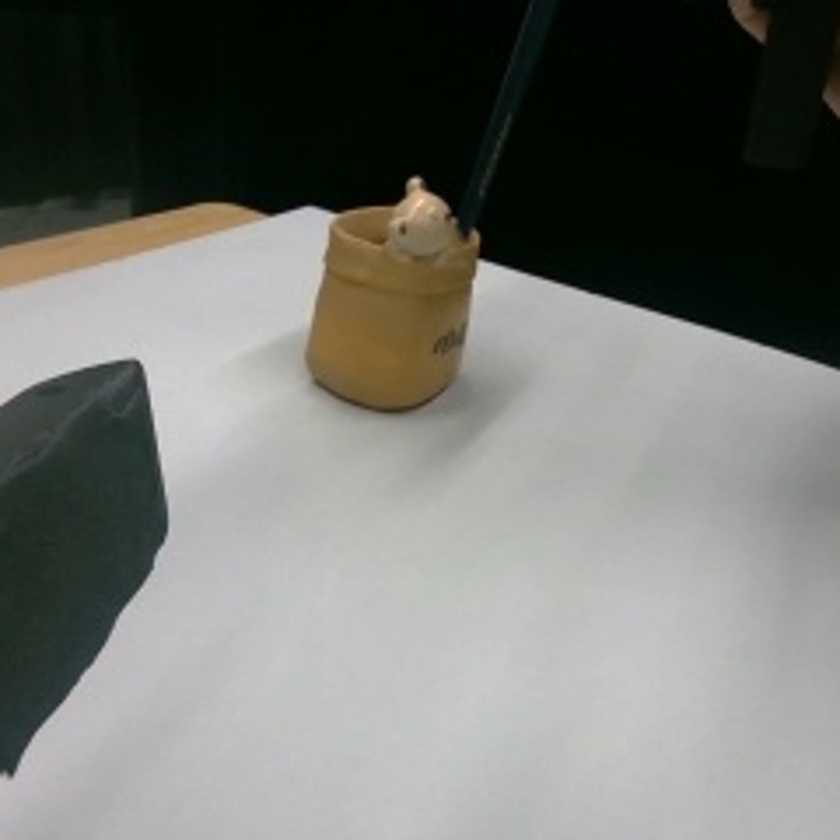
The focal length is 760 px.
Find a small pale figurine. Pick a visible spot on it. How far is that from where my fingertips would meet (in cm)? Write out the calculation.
Where the fingertips would meet: at (506, 387), depth ≈ 10.8 cm
Small pale figurine: at (425, 225), depth ≈ 31.8 cm
Ahead = object depth − fingertip depth = 31.8 − 10.8 = 21.0 cm
Right of the fingertips ≈ -2.5 cm
Down from the fingertips ≈ -7.7 cm
Distance = √(ahead² + right² + down²) = √(21.0² + (-2.5)² + (-7.7)²) = 22.5 cm
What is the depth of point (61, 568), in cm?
6.9
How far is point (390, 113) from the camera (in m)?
1.028
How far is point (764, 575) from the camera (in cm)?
30.7
